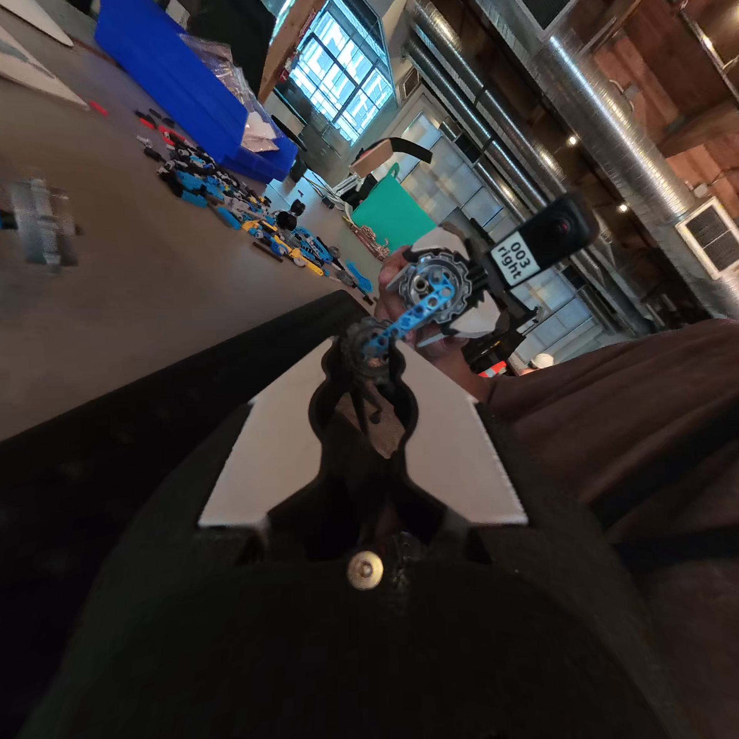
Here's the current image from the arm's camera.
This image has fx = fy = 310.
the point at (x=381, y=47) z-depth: 4981 millimetres
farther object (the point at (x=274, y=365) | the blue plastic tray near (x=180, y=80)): the blue plastic tray near (x=180, y=80)
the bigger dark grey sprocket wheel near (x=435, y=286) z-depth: 160 millimetres
